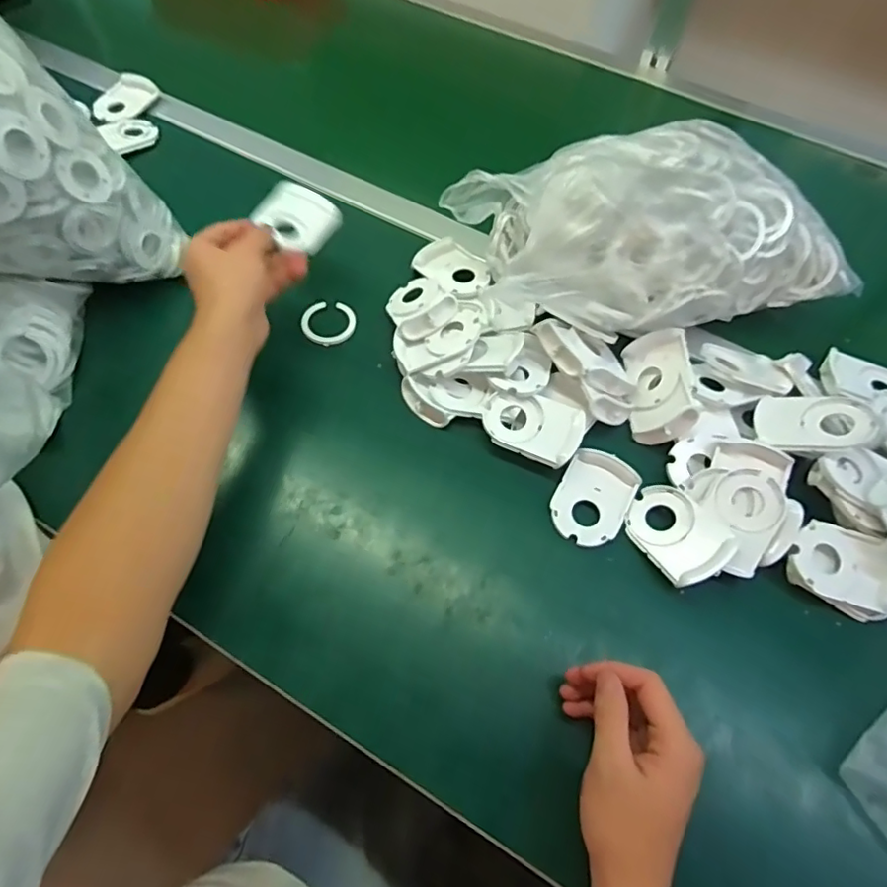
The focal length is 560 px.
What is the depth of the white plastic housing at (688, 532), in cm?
44.1
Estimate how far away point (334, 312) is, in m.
0.54
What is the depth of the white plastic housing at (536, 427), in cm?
47.6
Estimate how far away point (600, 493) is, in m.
0.46
